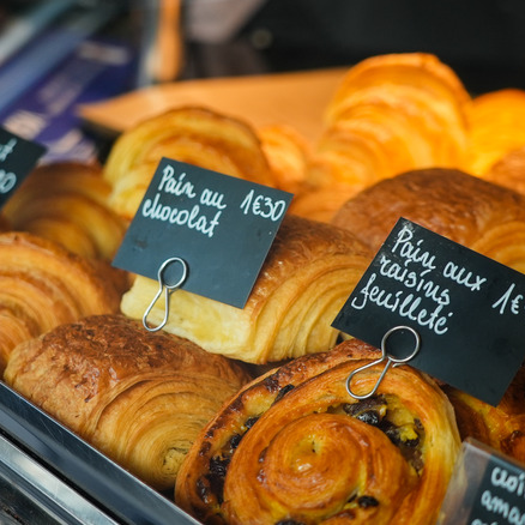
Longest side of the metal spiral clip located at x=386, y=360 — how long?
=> About 1.4 in
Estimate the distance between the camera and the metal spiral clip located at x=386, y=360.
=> About 19.2 in
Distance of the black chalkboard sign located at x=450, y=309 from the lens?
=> About 19.3 in
